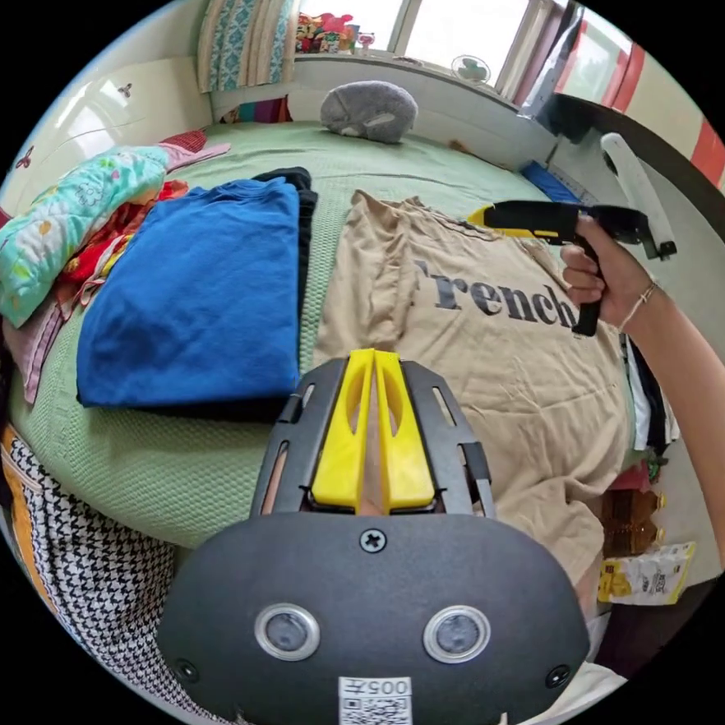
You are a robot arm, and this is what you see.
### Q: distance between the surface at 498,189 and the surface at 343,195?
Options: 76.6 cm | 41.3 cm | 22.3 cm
76.6 cm

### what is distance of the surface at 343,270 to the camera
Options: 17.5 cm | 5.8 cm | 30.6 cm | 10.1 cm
30.6 cm

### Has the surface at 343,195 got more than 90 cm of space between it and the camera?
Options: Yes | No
No

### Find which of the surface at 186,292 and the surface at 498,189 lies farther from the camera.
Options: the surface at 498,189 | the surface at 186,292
the surface at 498,189

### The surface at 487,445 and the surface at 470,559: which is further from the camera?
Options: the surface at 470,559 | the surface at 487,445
the surface at 487,445

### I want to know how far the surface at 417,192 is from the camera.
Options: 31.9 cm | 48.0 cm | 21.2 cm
48.0 cm

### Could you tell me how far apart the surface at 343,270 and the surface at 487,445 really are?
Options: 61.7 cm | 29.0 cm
29.0 cm

